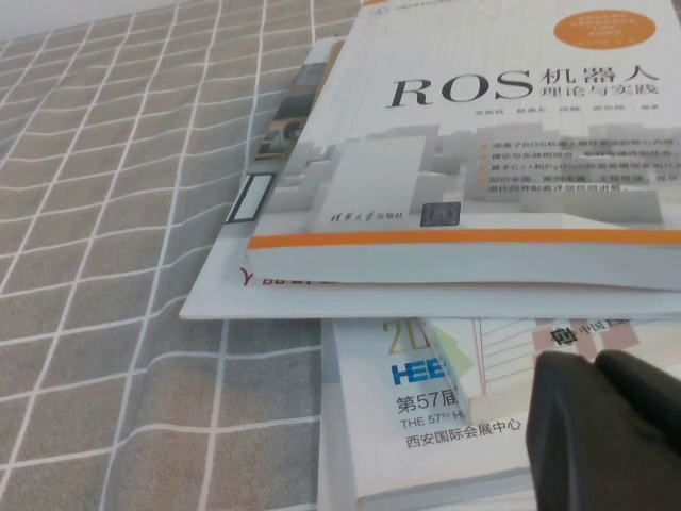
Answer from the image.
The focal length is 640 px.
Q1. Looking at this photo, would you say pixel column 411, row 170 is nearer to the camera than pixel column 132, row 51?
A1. Yes.

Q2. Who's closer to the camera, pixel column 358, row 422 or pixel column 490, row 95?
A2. Pixel column 358, row 422.

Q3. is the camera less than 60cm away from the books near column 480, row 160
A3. Yes.

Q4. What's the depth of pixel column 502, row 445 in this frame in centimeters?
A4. 23.0cm.

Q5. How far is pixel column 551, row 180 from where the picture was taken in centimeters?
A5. 26.1cm.

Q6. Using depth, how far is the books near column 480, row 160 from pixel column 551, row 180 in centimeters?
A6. 3.3cm.

